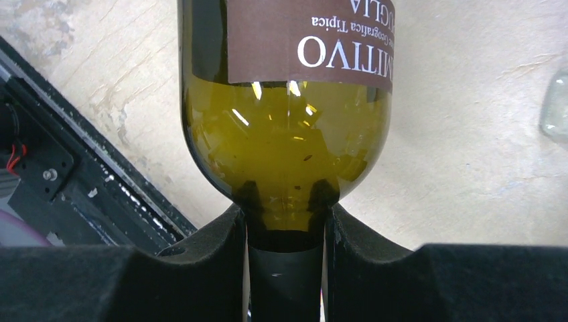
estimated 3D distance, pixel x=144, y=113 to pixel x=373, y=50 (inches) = 11
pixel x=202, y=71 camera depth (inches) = 4
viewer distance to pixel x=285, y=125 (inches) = 4
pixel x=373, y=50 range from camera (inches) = 4
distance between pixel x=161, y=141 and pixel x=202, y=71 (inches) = 9
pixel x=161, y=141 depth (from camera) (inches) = 12
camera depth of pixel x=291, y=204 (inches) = 4
